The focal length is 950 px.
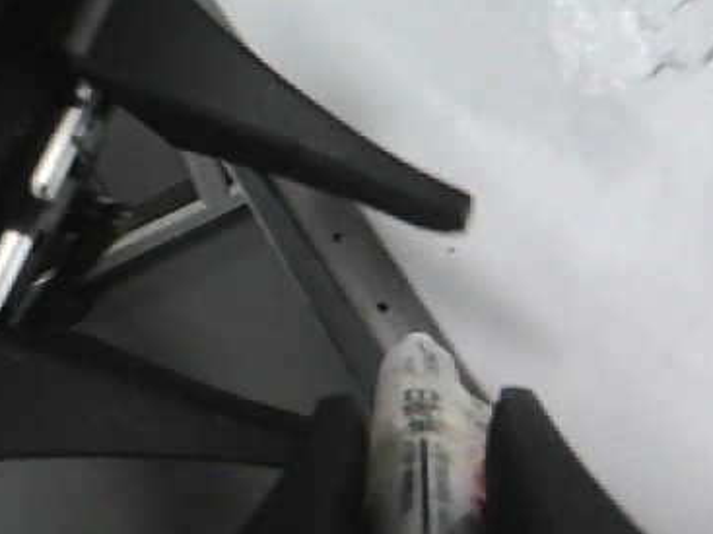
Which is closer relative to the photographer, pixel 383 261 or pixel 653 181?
pixel 653 181

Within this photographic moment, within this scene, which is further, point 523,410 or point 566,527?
point 523,410

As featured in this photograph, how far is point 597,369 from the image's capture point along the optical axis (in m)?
0.239

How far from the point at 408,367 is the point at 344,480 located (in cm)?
4.0

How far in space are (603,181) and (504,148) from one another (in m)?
0.034

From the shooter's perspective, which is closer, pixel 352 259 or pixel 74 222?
pixel 74 222

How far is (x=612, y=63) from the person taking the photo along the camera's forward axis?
0.240 meters

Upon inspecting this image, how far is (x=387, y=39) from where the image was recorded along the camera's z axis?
0.981 ft

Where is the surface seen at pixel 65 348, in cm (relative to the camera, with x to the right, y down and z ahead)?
(-5.1, 1.4, 17.5)

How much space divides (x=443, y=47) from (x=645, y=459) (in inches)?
5.20

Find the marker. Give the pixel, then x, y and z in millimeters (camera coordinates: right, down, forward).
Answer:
[424, 523], at (7, 26, 97)

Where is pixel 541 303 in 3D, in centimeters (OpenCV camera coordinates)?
(4.9, 1.0, 25.2)

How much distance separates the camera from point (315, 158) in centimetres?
18.8

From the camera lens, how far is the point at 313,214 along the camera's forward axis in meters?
0.305

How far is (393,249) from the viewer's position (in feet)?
0.947

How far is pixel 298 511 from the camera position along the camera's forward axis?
87mm

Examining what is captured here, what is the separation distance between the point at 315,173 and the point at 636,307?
91 millimetres

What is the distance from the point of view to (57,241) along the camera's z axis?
19.8 centimetres
